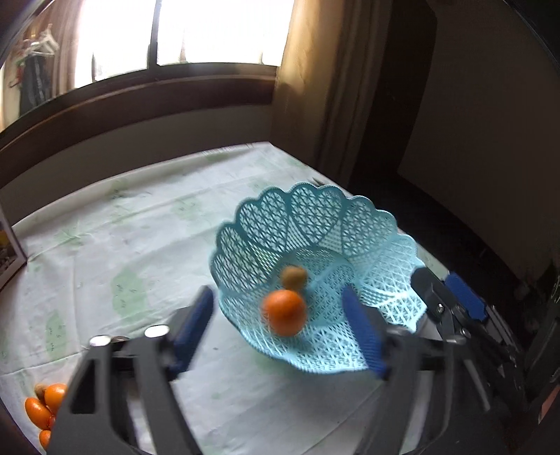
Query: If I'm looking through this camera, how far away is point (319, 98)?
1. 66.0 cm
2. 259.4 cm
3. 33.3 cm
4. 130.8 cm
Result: 1.
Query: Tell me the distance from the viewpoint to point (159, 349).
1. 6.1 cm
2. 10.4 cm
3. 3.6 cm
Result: 1.
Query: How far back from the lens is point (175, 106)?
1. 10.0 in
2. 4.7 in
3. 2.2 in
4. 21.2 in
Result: 4.
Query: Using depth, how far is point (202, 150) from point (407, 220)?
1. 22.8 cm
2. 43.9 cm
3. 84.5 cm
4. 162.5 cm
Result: 4.
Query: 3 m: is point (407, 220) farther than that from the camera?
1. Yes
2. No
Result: 2.
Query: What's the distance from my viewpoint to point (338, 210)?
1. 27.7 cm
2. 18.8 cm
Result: 1.
